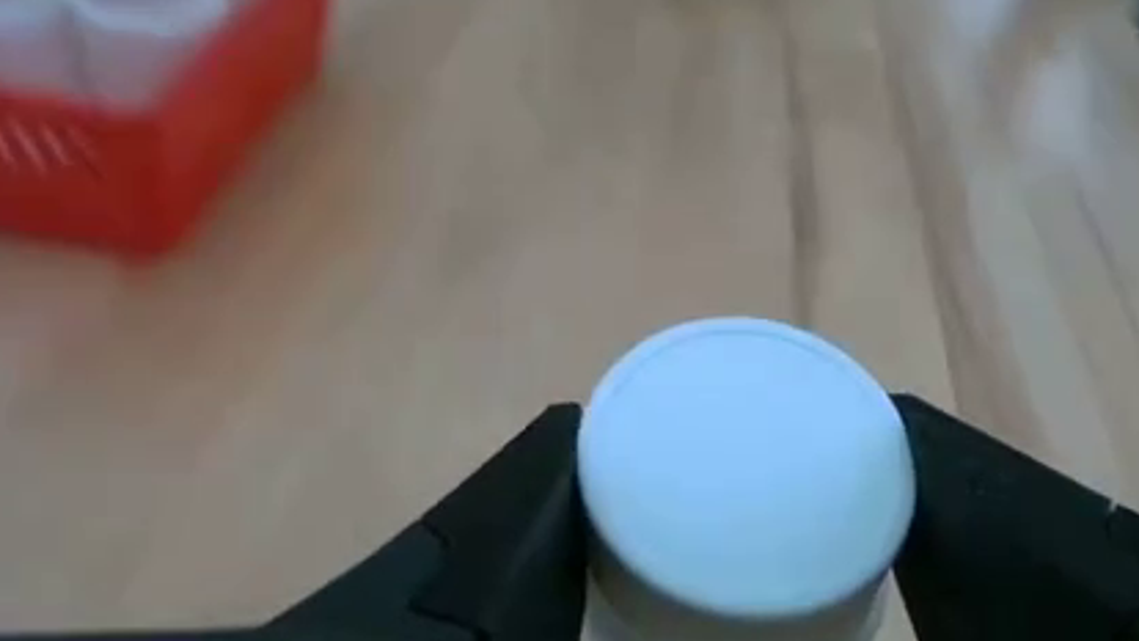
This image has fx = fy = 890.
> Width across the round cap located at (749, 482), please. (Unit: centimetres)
approx. 3.4 centimetres
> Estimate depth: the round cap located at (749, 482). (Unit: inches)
approx. 3.5 inches
